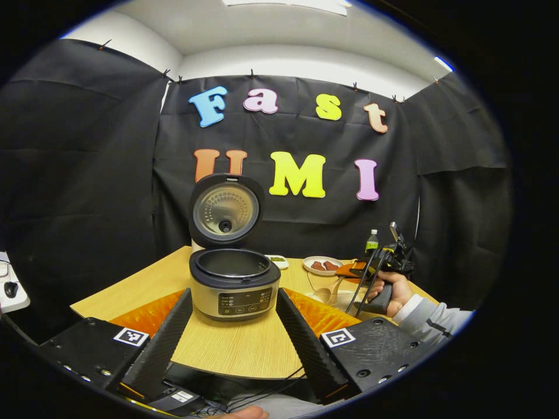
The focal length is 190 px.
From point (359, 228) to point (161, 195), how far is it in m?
1.265

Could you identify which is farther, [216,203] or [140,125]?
[140,125]

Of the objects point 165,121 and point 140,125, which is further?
point 165,121

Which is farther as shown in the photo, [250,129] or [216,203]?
[250,129]

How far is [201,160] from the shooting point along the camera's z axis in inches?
39.29

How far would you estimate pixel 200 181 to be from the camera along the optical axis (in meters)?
0.429

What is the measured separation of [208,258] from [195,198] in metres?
0.187

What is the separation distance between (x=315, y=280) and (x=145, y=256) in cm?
95.9

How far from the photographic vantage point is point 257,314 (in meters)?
0.381

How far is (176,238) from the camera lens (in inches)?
38.59

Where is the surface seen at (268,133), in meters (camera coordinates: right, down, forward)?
(-0.051, -0.531, 1.059)

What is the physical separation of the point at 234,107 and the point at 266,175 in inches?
22.16

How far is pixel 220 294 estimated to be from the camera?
0.331 meters

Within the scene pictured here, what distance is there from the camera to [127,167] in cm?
72.1

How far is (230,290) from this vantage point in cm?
33.5

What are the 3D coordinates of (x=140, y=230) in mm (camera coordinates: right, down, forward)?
(-785, 138, 839)

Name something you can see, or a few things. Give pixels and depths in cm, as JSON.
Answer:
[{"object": "rice cooker", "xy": [234, 285], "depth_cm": 34.3}]

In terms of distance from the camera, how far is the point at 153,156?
2.939ft
